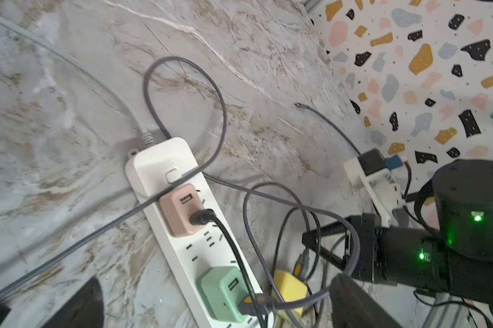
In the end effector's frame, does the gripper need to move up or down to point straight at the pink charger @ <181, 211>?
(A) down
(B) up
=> (A)
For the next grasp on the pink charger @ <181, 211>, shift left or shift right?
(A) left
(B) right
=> (A)
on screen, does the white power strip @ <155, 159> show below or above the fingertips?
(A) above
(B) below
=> (A)
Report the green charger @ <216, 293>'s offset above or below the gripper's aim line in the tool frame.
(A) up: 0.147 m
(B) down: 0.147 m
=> (B)
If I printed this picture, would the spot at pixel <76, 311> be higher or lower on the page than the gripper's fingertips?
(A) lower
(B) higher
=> (A)
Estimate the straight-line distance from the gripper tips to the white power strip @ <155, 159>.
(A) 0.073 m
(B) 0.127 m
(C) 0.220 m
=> (C)
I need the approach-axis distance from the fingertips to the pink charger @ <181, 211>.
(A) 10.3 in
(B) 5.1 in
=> (B)
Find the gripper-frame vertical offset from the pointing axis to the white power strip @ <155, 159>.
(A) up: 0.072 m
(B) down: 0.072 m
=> (B)
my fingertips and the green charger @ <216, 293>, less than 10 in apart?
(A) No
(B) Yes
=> (B)
